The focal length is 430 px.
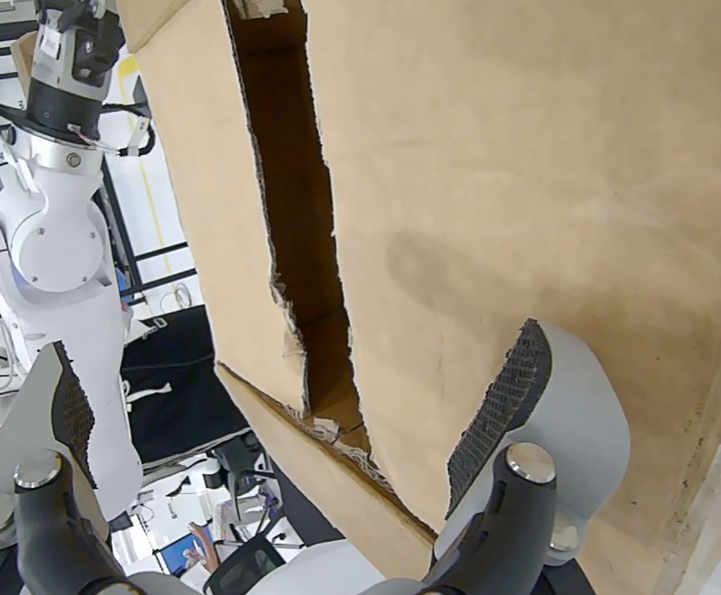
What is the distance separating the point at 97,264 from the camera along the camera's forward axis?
36.5 centimetres

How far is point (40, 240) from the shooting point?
1.040 ft

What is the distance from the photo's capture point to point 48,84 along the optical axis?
0.294 m

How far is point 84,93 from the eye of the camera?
305 millimetres

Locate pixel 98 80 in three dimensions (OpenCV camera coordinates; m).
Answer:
(-0.202, -0.168, 0.309)

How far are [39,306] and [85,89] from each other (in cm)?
18.4

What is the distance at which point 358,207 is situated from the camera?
0.137 m

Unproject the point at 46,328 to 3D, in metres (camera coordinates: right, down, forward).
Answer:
(-0.280, 0.027, 0.342)

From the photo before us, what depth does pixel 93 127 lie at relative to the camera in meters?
0.327

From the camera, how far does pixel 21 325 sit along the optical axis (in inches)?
12.86

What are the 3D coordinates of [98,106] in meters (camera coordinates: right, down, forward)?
(-0.209, -0.153, 0.320)

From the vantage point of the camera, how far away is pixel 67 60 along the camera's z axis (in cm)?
29.1

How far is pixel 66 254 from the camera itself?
33.7cm
